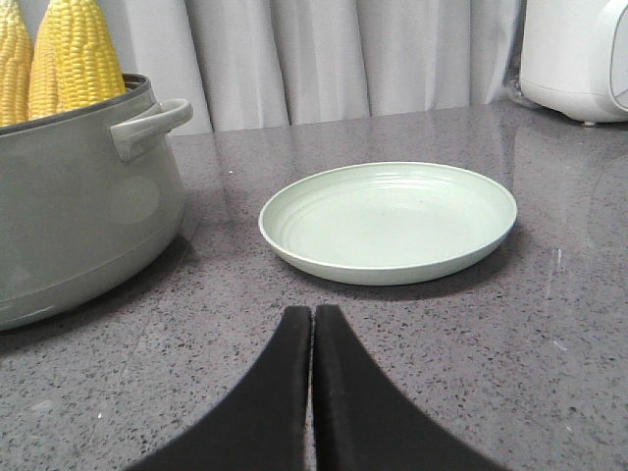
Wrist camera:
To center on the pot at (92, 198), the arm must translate left.
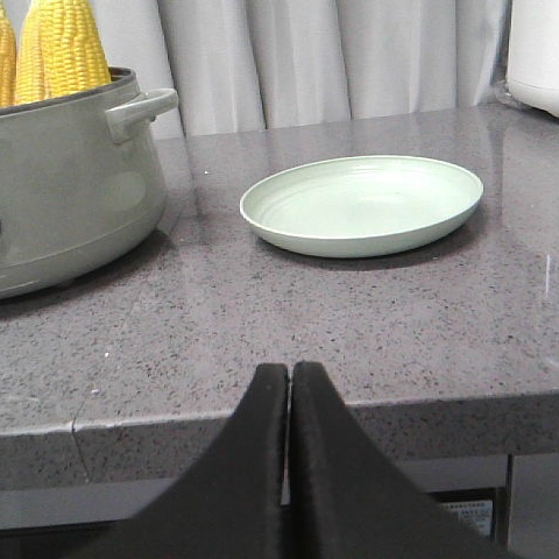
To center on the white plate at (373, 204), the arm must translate right.
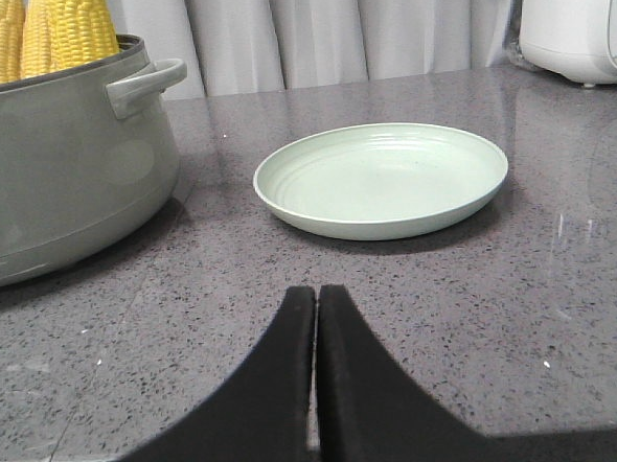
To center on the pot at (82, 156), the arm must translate left.
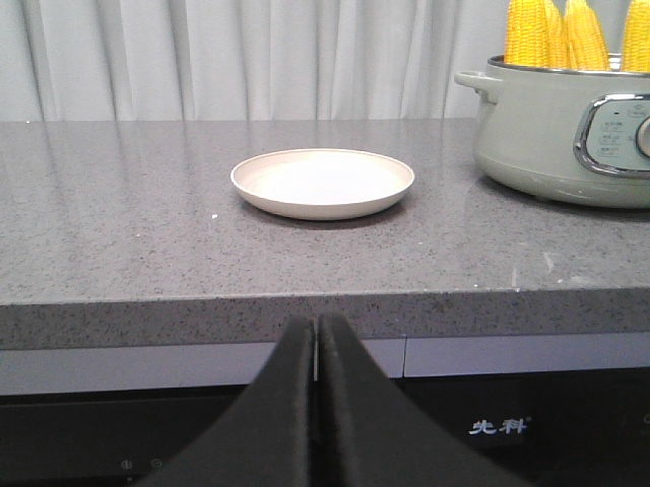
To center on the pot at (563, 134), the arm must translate right.
